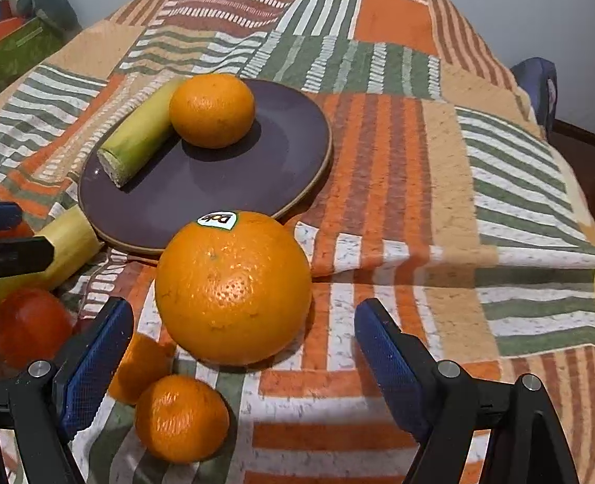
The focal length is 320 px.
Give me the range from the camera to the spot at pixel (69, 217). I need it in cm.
15.7 centimetres.

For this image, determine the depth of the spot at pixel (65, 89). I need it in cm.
30.2 centimetres.

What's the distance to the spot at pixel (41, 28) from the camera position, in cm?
86.9 centimetres.

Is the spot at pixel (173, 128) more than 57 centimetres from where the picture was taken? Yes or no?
No.

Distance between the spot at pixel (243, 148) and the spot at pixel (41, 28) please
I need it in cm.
154.5 centimetres.

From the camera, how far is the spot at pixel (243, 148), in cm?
23.3 centimetres.

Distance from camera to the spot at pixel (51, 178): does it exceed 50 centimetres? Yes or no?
No.

